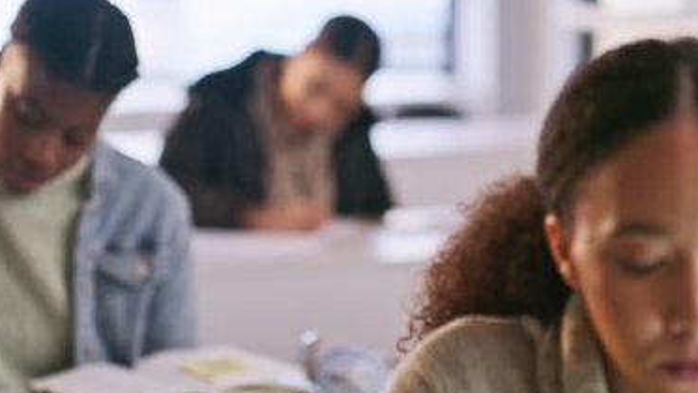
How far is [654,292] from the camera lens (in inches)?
61.9

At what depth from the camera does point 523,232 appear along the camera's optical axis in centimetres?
180

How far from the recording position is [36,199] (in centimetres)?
303

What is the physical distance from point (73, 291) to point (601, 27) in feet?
15.6

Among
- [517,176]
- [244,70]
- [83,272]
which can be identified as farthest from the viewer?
[244,70]

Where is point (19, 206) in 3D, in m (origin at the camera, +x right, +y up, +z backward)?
(-0.44, -0.01, -3.03)

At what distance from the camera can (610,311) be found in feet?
5.25

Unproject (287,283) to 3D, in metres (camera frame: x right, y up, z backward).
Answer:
(-0.11, -0.16, -4.12)

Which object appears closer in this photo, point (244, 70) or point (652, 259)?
point (652, 259)

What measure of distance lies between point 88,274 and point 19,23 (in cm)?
36

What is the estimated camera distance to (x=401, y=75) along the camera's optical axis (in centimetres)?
850

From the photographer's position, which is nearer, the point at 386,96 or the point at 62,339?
the point at 62,339

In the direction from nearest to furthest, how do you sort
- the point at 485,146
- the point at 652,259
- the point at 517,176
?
the point at 652,259, the point at 517,176, the point at 485,146

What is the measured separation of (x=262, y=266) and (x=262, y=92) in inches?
43.7

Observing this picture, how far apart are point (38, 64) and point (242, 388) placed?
491 millimetres

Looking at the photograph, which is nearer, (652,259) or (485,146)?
(652,259)

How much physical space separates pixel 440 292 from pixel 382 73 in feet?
21.9

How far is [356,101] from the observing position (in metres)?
5.22

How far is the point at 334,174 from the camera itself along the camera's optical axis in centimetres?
522

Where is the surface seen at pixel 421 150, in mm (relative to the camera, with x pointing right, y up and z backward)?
(233, 146, -7227)

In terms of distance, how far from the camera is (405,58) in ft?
27.8

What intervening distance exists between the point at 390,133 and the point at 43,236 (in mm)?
4770

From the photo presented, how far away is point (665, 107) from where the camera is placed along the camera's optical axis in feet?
5.18
